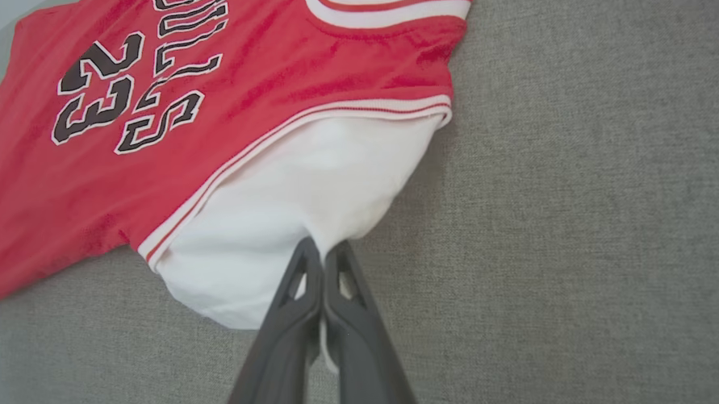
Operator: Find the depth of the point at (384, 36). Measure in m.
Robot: 0.195 meters
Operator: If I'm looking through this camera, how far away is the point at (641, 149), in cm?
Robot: 14.9 centimeters
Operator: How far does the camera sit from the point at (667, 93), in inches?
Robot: 6.0 inches
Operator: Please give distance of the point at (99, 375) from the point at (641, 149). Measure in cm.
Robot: 28.2 centimeters
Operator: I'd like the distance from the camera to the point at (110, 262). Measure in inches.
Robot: 8.8 inches
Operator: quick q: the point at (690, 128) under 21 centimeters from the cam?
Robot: Yep
